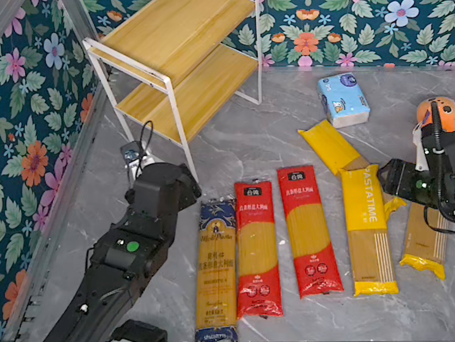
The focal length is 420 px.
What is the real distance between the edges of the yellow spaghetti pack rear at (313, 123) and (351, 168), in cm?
15.2
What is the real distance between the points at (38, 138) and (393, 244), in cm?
83.6
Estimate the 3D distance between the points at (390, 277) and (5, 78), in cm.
87.8
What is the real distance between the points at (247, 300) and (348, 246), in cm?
23.4
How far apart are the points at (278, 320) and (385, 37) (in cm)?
77.2
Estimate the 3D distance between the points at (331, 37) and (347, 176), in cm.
41.5
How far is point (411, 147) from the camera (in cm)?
105.7
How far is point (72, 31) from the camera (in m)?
1.12
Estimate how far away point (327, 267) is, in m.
0.85
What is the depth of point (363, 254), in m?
0.87
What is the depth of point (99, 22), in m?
1.14
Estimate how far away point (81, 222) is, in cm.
94.6
